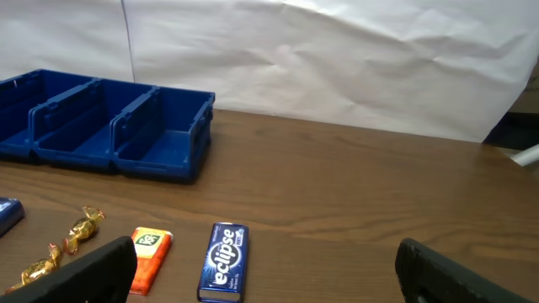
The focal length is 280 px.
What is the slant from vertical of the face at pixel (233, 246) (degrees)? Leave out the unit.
89
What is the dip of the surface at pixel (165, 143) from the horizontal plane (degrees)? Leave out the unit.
1
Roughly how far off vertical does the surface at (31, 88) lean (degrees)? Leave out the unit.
1
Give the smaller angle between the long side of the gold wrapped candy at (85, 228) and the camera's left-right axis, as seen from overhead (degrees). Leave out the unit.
76
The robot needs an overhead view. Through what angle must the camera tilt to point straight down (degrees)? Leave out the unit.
60
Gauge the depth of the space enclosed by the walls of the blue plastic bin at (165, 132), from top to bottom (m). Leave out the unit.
0.08
